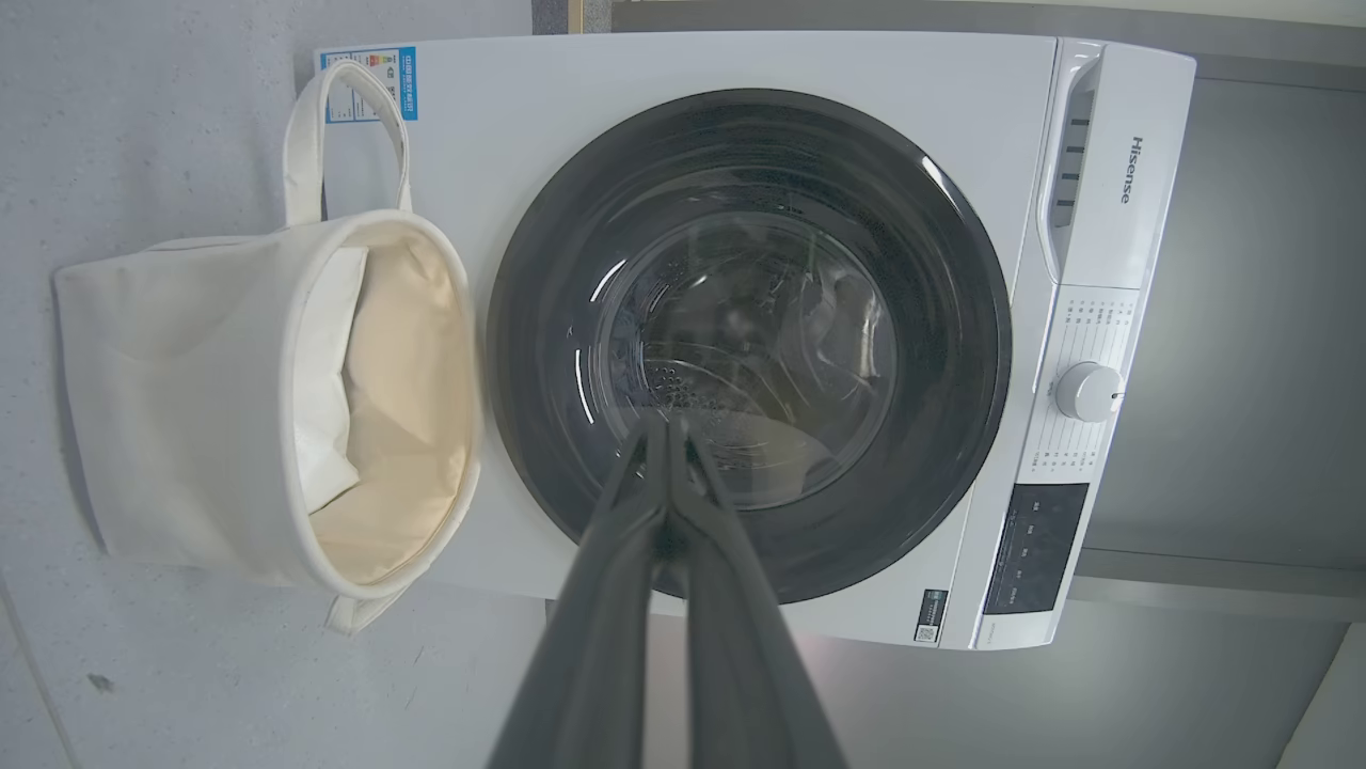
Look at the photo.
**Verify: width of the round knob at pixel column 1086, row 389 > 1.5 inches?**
Yes.

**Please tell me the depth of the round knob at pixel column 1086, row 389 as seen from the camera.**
I'd say 46.1 centimetres.

